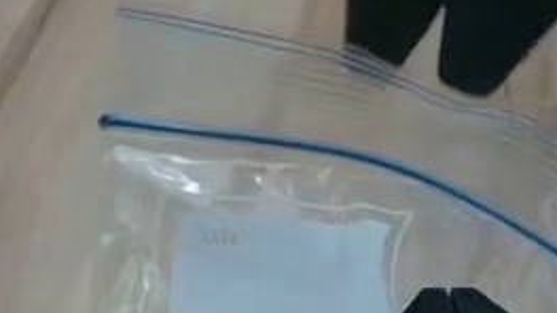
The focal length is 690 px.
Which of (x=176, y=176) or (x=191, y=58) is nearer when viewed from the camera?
(x=176, y=176)

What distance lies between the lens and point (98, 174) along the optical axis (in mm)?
257

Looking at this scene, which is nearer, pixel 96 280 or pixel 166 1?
pixel 96 280

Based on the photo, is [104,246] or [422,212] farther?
[104,246]

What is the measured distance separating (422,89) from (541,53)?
0.148 ft

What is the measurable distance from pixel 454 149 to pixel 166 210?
0.099 metres

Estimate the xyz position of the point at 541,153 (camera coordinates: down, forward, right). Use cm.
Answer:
(-0.1, 21.5, 8.6)

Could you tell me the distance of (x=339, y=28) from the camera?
0.890 ft

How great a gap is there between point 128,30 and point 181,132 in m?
0.065

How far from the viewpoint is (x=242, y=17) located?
0.288 m

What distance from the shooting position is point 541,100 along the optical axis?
22.8cm

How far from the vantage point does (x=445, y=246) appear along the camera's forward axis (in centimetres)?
20.5

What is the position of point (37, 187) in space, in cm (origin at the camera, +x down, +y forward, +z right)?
(1.2, 26.0, -8.5)

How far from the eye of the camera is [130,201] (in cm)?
24.6

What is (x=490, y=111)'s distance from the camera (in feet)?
0.757

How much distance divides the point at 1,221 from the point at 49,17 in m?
0.103

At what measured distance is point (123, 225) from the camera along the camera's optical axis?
0.789 feet

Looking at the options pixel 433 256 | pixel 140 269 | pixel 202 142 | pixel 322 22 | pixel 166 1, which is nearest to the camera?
pixel 433 256

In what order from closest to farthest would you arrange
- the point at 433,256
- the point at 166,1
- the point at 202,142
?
the point at 433,256 → the point at 202,142 → the point at 166,1

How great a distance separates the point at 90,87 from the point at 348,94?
10.4 centimetres

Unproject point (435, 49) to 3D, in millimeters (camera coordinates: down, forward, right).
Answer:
(-40, 253, 59)

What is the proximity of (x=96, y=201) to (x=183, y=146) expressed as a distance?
35 mm

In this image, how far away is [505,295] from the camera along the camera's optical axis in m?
0.191
